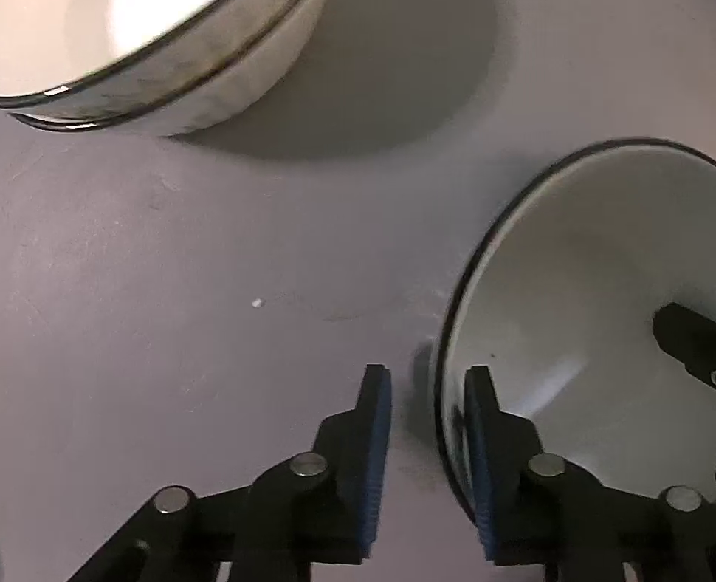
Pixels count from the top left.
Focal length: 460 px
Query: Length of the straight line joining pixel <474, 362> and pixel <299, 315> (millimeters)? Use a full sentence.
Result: Pixel <474, 362> and pixel <299, 315> are 55 mm apart.
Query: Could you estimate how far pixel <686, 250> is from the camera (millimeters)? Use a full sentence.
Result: Pixel <686, 250> sits 107 mm from the camera.
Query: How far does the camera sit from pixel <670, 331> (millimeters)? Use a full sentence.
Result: Pixel <670, 331> appears at a camera distance of 118 mm.
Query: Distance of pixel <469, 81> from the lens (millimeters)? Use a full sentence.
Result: The camera depth at pixel <469, 81> is 132 mm.
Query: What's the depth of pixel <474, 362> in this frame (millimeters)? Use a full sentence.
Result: The estimated depth of pixel <474, 362> from the camera is 129 mm.
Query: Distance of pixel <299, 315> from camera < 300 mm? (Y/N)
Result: Y
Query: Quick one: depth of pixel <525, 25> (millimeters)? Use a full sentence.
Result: Pixel <525, 25> appears at a camera distance of 130 mm.
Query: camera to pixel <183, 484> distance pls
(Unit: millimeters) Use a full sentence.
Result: The camera depth at pixel <183, 484> is 145 mm.
